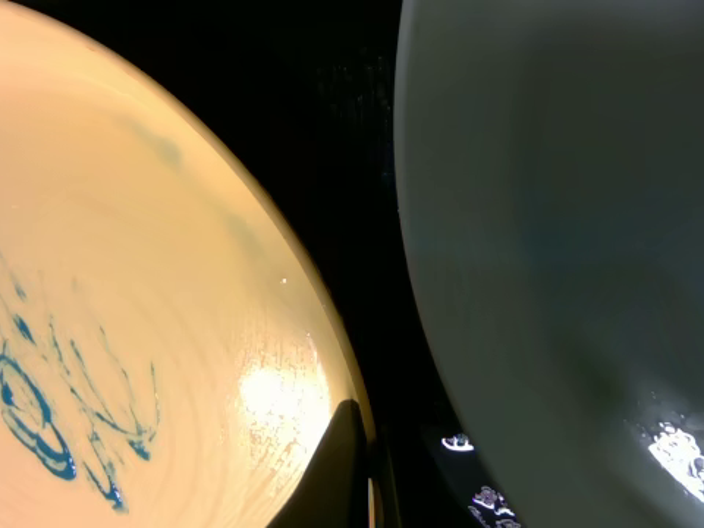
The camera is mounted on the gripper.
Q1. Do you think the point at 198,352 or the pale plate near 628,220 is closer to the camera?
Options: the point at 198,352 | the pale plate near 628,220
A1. the pale plate near 628,220

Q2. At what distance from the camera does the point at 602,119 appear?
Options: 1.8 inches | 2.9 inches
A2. 2.9 inches

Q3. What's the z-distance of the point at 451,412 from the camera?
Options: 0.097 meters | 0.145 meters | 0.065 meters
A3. 0.097 meters

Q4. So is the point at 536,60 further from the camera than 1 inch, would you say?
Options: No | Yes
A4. Yes

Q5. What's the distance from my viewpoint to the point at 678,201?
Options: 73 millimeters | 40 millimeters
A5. 73 millimeters

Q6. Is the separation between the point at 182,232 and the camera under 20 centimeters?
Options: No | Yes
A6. Yes

